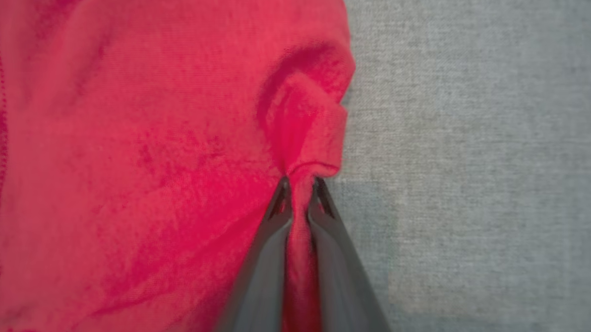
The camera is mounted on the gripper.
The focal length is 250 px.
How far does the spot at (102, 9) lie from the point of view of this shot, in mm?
Around 110 mm.
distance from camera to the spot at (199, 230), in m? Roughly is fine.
I'd estimate 0.10 m.
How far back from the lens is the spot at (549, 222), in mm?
Roughly 96 mm from the viewpoint.
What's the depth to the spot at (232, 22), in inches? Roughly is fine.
It's roughly 5 in from the lens.
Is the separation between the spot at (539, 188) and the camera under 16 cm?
yes
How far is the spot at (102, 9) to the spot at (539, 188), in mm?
The distance is about 205 mm.
